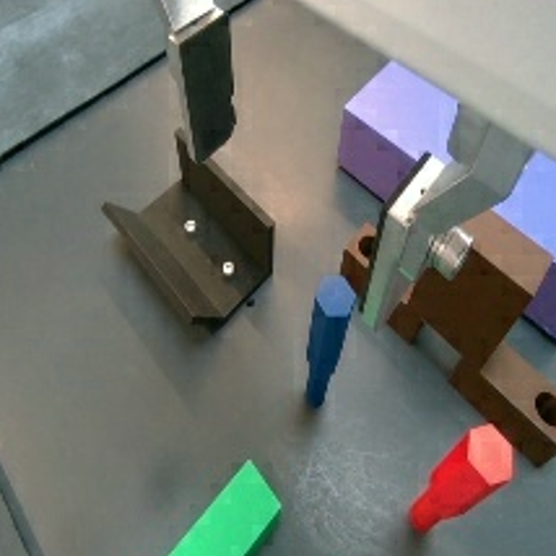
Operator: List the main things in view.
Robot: A dark angled bracket, several colored pegs and blocks, a brown piece with holes, and metal gripper fingers are on or above a gray surface.
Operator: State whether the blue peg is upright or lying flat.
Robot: The blue peg is standing upright.
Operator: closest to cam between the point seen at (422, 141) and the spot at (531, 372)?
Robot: the spot at (531, 372)
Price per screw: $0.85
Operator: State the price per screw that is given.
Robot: $0.85 per screw
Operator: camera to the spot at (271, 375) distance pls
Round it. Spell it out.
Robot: thirty-one centimetres
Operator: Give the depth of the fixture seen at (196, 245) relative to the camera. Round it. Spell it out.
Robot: thirty-six centimetres
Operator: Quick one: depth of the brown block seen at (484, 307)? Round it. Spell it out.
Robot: twenty-six centimetres
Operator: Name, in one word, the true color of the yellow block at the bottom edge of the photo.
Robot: Green
